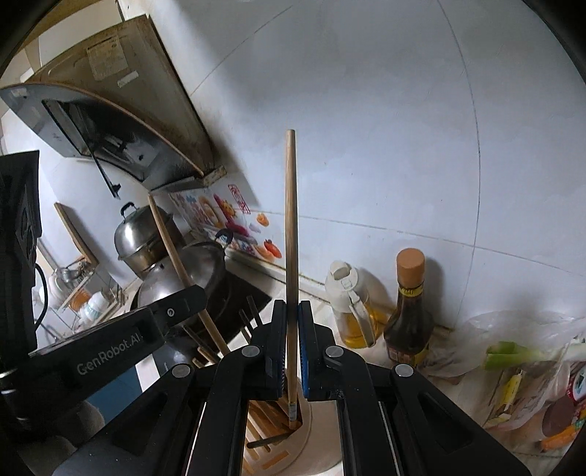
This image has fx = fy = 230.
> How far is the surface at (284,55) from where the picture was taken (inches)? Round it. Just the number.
7
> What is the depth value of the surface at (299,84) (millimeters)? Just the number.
207
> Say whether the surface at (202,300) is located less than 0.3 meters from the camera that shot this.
Yep
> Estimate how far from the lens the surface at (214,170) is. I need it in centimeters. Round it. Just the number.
38
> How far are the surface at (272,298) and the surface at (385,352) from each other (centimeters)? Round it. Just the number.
32
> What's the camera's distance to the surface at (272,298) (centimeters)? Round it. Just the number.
58
